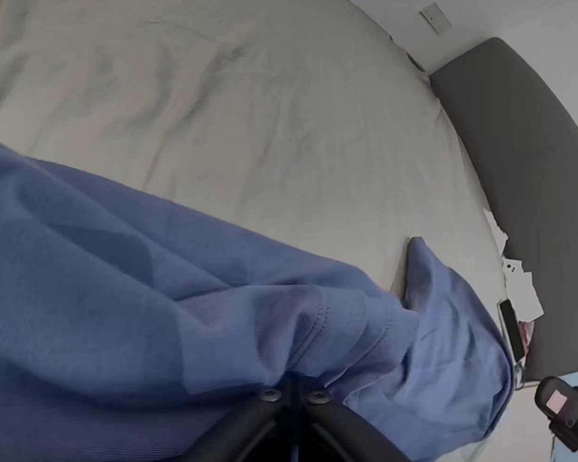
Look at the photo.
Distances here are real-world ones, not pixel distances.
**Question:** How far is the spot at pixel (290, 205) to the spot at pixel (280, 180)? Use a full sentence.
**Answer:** The distance from the spot at pixel (290, 205) to the spot at pixel (280, 180) is 0.7 inches.

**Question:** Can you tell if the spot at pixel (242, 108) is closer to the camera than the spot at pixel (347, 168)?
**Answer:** yes

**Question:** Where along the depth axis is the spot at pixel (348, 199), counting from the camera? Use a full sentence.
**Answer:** The spot at pixel (348, 199) is at a depth of 7.9 inches.

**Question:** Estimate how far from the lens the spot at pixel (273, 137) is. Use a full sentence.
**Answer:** Along the camera's viewing axis, the spot at pixel (273, 137) is 6.8 inches out.

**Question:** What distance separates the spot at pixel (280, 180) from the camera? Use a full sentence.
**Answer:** The distance between the lens and the spot at pixel (280, 180) is 6.3 inches.

